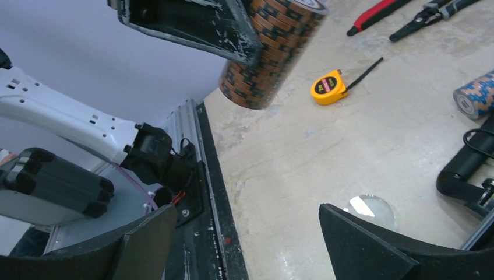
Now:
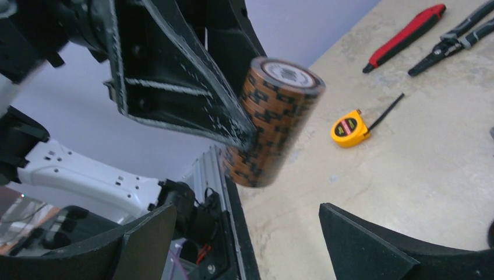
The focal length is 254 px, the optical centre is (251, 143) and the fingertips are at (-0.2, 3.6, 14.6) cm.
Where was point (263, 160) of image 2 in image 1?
[263, 80]
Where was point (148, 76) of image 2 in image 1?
out of view
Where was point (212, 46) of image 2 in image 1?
out of view
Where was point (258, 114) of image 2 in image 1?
[266, 30]
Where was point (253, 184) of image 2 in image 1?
[250, 105]
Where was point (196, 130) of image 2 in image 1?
[201, 45]
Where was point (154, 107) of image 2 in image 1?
[157, 19]
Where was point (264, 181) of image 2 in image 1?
[260, 102]
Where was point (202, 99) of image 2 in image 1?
[210, 11]
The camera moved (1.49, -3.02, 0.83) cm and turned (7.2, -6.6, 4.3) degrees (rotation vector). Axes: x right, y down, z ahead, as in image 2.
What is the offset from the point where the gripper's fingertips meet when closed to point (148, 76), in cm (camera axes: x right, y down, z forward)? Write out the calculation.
In image 1: out of view, so can't triangulate
Depth ≈ 14.6 cm
Right of the camera = (x - centre x) · depth / focal length = (148 - 251) · 14.6 / 254 = -5.9 cm
Down from the camera = (y - centre y) · depth / focal length = (76 - 143) · 14.6 / 254 = -3.9 cm
From the fingertips = (right, down, depth) - fingertips = (-5.9, -3.9, 14.6) - (-0.2, 3.6, 14.6) = (-5.7, -7.5, 0.0) cm
Between the fingers? no
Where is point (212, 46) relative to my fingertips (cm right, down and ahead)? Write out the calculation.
In image 1: out of view, so can't triangulate
Depth ≈ 17.8 cm
Right of the camera = (x - centre x) · depth / focal length = (212 - 251) · 17.8 / 254 = -2.7 cm
Down from the camera = (y - centre y) · depth / focal length = (46 - 143) · 17.8 / 254 = -6.8 cm
From the fingertips = (right, down, depth) - fingertips = (-2.7, -6.8, 17.8) - (-0.2, 3.6, 14.6) = (-2.5, -10.4, 3.2) cm
Between the fingers? no
